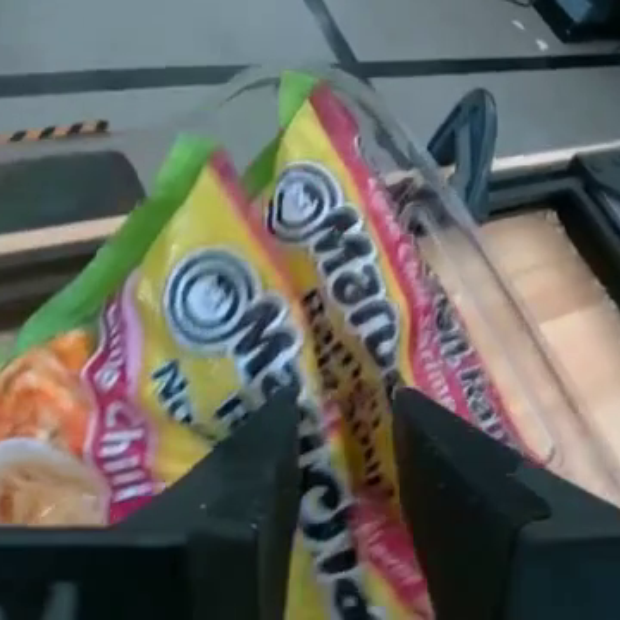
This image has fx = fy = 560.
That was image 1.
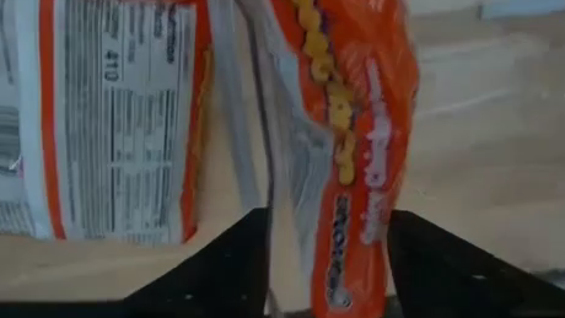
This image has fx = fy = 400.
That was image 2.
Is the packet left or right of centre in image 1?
left
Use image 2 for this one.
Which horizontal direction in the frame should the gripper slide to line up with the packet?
left
